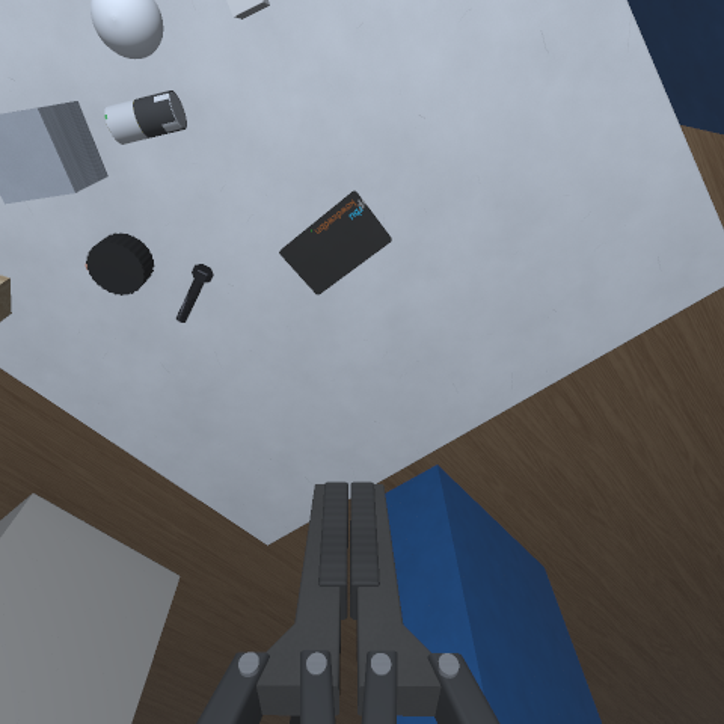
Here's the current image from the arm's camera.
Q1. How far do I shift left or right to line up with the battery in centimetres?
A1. 14.6 cm left.

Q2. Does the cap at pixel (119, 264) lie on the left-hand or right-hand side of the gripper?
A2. Left.

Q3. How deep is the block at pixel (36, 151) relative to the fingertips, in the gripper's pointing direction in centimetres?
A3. 23.7 cm.

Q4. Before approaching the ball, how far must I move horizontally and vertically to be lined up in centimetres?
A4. 13.8 cm left; 14.6 cm up.

